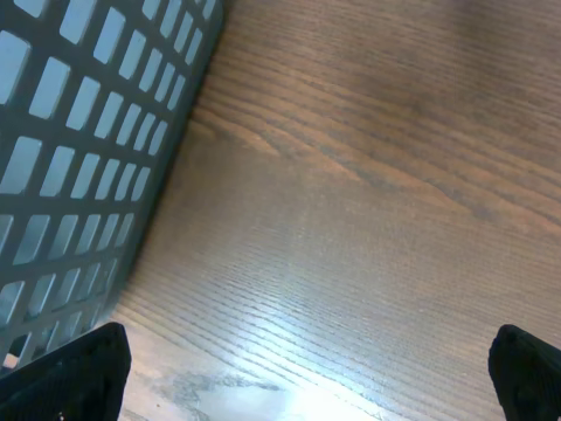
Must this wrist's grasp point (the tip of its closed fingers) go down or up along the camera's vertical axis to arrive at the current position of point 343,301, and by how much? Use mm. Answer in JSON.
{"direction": "down", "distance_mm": 40}

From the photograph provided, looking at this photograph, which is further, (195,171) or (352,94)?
(195,171)

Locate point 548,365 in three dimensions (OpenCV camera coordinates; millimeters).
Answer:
(52, 30, 70)

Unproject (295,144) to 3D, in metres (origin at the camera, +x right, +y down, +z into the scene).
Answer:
(0.013, -0.056, 0.322)

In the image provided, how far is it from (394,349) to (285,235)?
0.416 ft

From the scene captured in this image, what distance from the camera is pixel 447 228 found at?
29.3 cm

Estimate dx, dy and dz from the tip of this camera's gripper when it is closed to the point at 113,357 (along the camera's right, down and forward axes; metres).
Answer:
(-0.048, 0.003, 0.003)

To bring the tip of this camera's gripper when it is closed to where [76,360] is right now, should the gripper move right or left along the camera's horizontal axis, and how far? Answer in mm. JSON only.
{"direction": "left", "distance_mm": 48}

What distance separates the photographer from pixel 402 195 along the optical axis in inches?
11.86

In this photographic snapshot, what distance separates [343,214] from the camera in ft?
1.019

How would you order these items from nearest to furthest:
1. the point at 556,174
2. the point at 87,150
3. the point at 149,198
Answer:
the point at 87,150 → the point at 556,174 → the point at 149,198

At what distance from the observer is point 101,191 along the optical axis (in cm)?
26.3

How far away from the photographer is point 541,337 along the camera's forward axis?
274 millimetres

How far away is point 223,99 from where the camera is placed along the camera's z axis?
1.105ft

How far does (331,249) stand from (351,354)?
0.087 m

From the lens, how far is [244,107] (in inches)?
13.09

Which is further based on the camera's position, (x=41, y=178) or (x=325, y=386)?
(x=325, y=386)

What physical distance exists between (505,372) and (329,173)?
0.239 m

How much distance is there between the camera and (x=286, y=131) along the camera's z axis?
324 millimetres

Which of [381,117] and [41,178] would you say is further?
[381,117]

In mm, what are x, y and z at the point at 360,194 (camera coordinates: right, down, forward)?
(66, -13, 308)

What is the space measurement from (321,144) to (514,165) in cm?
15.4

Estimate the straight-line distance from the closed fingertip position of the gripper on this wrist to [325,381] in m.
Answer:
0.240

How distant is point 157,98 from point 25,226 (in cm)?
12.9

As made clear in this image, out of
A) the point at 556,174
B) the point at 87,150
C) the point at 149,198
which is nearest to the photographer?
the point at 87,150

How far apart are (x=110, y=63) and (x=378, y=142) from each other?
19.8 cm

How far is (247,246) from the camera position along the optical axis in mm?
326
